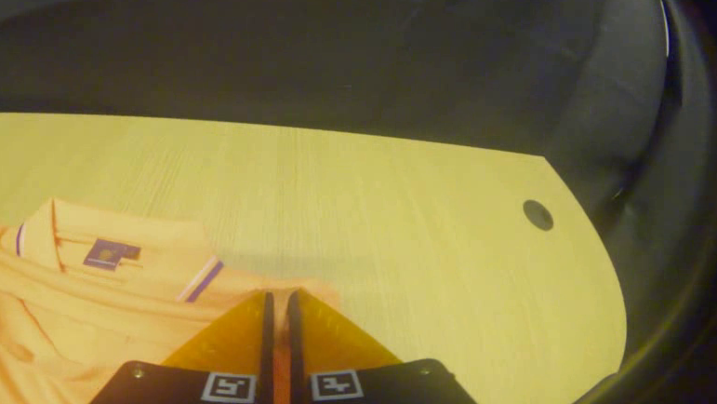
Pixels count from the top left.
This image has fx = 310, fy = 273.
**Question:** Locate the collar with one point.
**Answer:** (120, 254)

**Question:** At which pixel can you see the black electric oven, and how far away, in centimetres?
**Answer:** I can't see the black electric oven here.

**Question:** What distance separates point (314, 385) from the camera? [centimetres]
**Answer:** It's roughly 7.1 centimeters from the lens.

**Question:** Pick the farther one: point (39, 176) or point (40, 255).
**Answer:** That's point (39, 176).

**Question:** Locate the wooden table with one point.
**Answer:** (389, 195)

